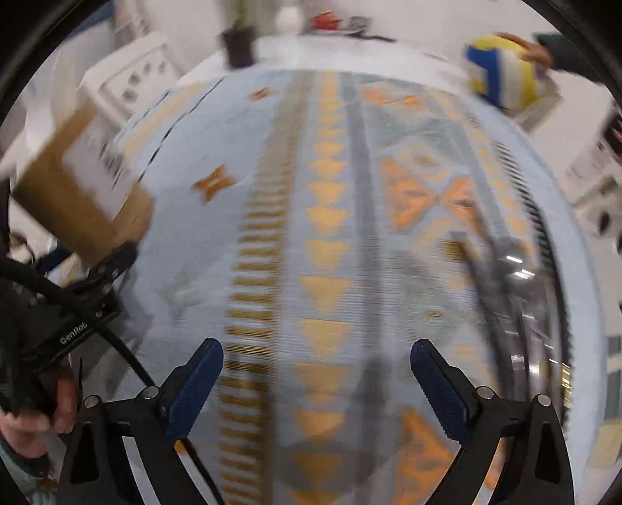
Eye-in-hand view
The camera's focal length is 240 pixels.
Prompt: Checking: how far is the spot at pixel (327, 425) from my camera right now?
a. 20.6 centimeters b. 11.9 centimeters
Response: b. 11.9 centimeters

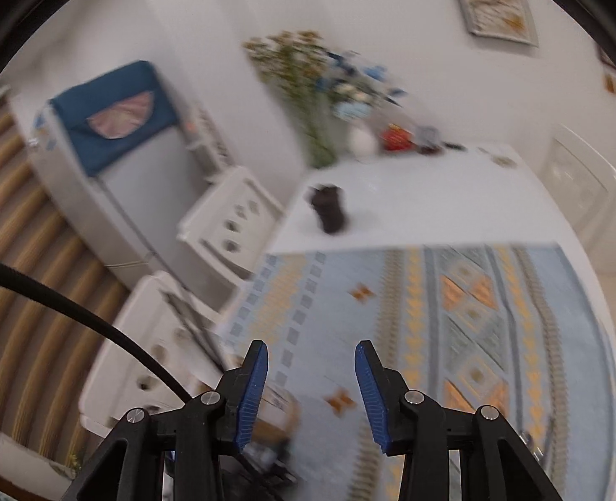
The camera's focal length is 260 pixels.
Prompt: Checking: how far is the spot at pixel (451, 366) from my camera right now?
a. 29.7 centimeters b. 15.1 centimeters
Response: a. 29.7 centimeters

